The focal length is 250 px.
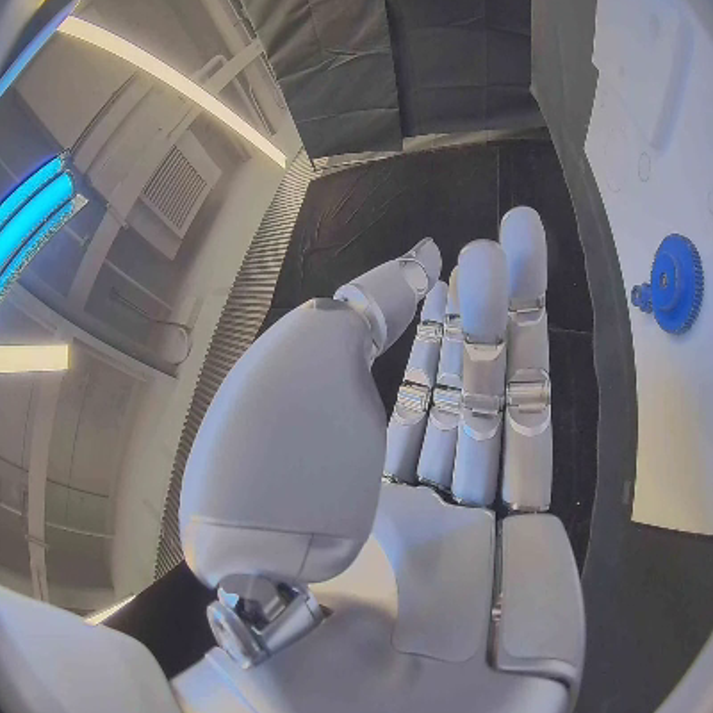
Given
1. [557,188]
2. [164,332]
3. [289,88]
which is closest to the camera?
[557,188]

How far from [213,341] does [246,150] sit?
162.6 centimetres

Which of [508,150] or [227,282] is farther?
[227,282]

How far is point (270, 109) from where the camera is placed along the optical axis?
2029 millimetres

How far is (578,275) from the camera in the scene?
0.587 metres

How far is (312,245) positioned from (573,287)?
1115mm

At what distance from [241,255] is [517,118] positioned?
1.691 m

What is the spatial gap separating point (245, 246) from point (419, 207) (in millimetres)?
1141

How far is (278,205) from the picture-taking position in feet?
4.612

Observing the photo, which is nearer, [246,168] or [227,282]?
[227,282]

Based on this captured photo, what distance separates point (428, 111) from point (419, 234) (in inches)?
22.10

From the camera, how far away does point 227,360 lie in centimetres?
118.6

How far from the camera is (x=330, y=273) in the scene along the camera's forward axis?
1024mm

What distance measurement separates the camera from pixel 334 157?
131.0cm

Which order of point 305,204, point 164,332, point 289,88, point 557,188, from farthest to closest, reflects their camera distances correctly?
1. point 164,332
2. point 305,204
3. point 289,88
4. point 557,188

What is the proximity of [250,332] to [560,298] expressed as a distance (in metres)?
1.329

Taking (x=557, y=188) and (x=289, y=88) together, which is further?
(x=289, y=88)

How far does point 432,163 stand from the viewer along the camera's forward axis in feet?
3.162

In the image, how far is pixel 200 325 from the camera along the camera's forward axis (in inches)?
56.20

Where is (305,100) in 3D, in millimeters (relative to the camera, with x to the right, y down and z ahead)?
(-275, -1041, 949)

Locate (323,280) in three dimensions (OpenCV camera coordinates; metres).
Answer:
(-0.145, -0.266, 1.029)

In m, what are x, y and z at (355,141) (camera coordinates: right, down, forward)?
(-0.014, -0.931, 1.106)

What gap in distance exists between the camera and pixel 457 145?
93.3cm
